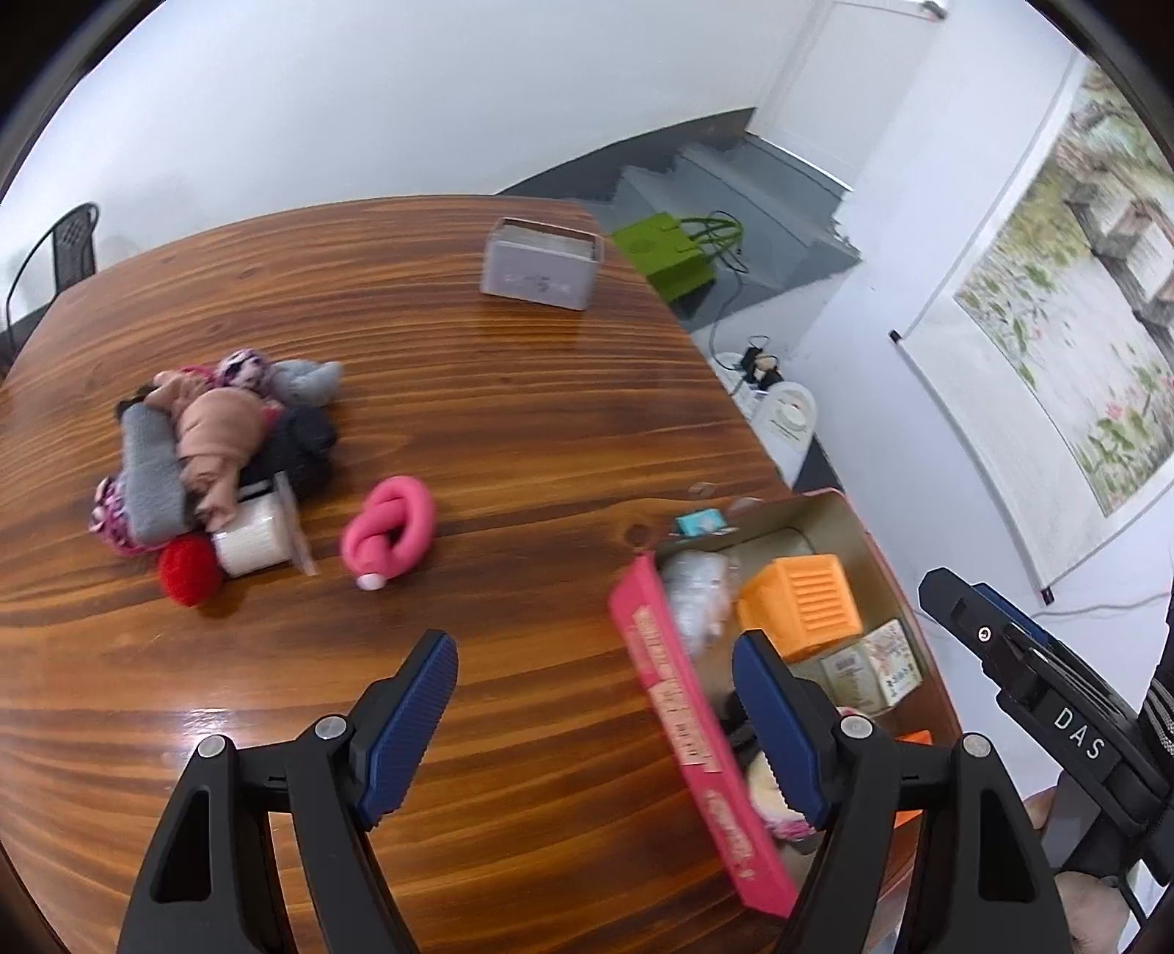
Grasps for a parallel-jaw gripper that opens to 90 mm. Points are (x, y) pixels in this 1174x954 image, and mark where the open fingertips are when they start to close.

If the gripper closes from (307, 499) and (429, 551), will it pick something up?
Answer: No

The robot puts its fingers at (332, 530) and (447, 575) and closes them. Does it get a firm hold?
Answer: Yes

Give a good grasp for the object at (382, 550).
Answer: [[340, 529], [444, 563]]

